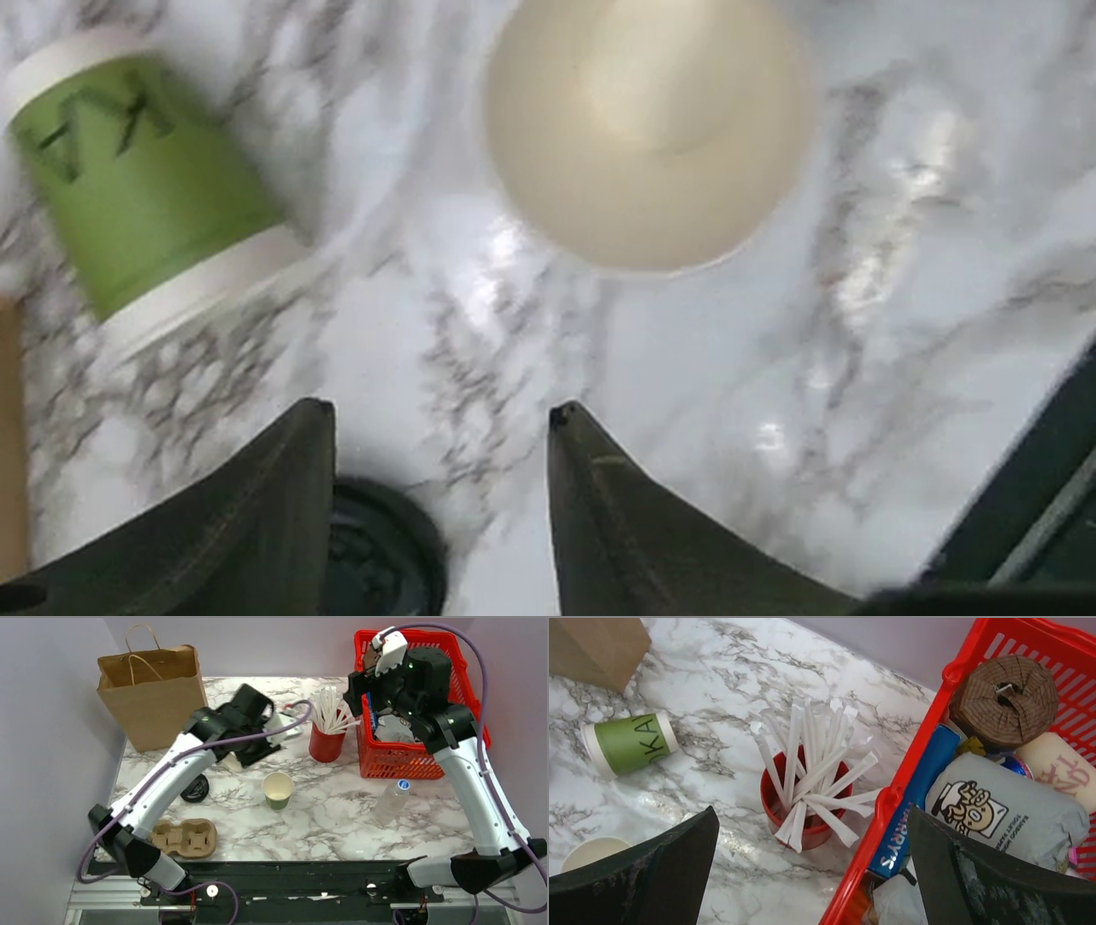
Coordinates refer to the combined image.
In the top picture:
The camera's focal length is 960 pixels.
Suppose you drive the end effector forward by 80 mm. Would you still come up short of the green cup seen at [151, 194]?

Yep

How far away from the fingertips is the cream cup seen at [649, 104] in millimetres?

232

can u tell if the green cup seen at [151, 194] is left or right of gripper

left

